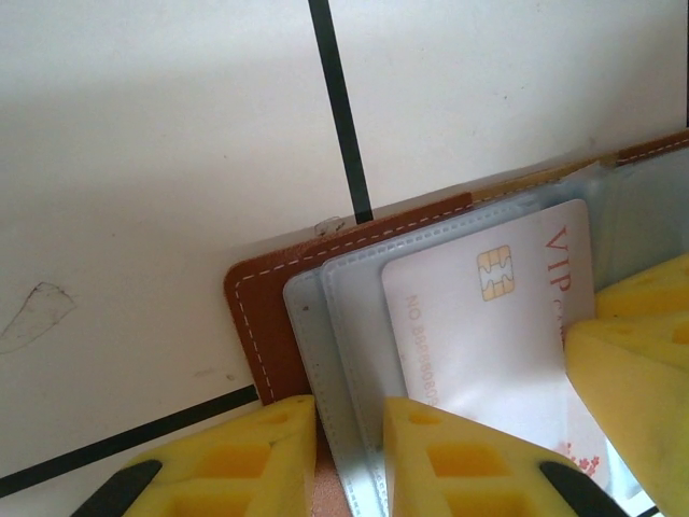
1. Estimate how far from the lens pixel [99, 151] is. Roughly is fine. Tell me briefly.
Approximately 0.07 metres.
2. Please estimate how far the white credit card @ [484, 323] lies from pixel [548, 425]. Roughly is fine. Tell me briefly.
Around 0.04 metres.
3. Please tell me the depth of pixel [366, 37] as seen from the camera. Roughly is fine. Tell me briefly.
Approximately 0.08 metres.
